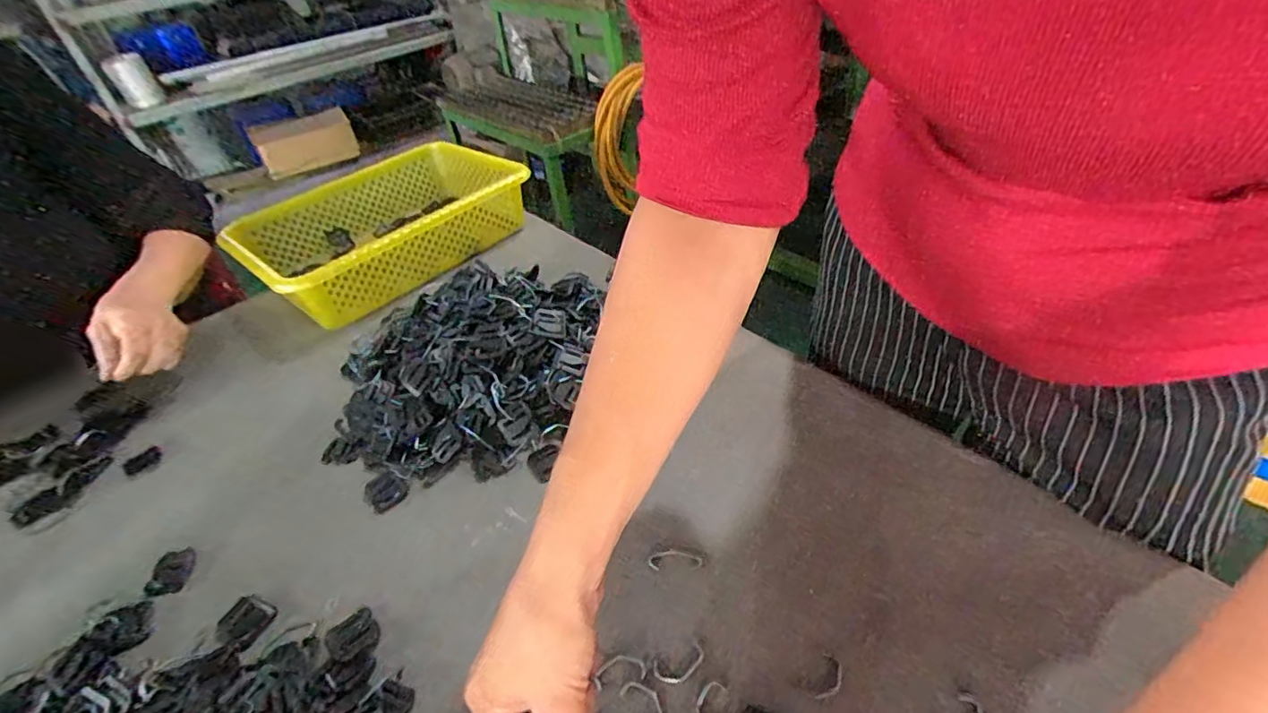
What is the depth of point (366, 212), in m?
0.754
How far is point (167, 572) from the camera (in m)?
0.450
